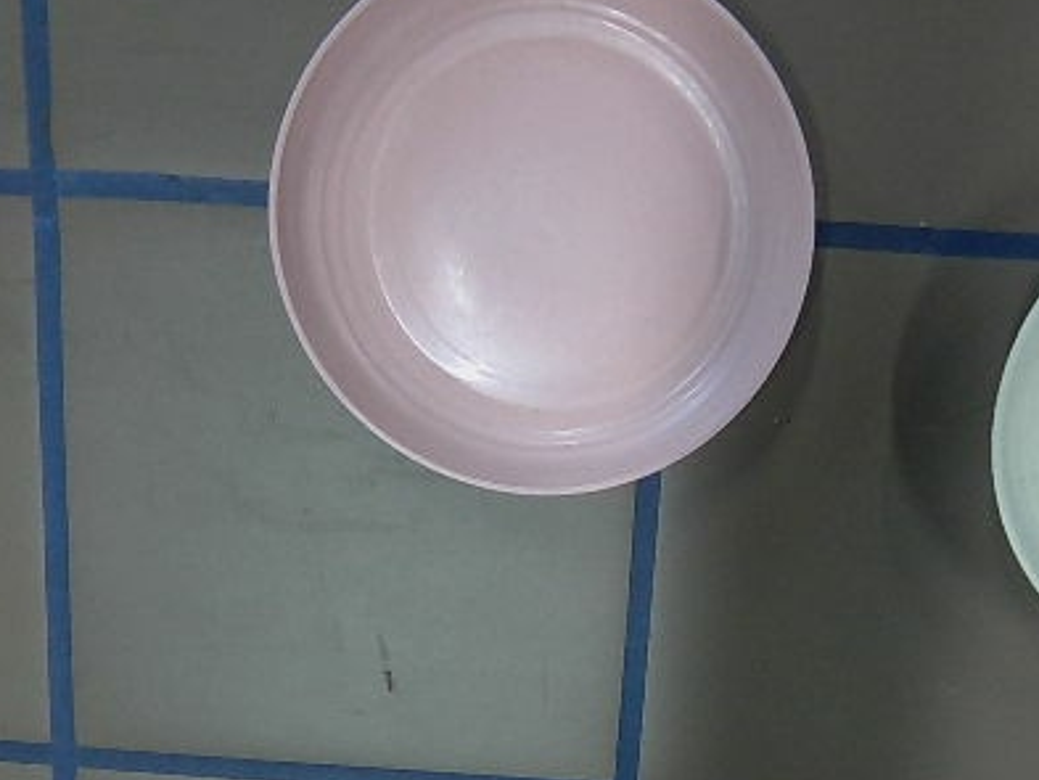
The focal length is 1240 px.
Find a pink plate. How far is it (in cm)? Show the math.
Position in the image: (545, 173)
Edge pixels: (270, 214), (812, 214)
Span in the image = 812 - 270 = 542 px
Actual span ≈ 19.8 cm
Depth = focal length · actual span / span in the image = 1240 · 19.8 / 542 = 45.3 cm
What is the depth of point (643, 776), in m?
0.520
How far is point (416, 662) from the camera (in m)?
0.511
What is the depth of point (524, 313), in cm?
47.4
